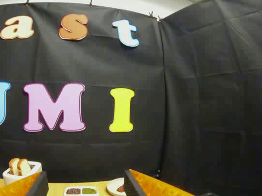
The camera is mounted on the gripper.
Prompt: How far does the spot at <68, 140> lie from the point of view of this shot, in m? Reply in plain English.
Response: Roughly 0.805 metres from the viewpoint.

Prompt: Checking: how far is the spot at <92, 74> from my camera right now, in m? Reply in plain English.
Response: About 0.950 metres.

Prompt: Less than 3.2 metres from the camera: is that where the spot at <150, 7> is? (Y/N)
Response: Y.

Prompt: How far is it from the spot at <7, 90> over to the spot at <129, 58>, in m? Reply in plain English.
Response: It's about 0.865 metres.

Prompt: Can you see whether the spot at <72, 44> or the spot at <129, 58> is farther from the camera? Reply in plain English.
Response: The spot at <129, 58> is further away.

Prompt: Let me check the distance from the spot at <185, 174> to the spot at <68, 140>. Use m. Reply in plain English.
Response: Estimated: 0.830 metres.

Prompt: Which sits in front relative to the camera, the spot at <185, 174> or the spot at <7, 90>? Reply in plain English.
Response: The spot at <7, 90>.

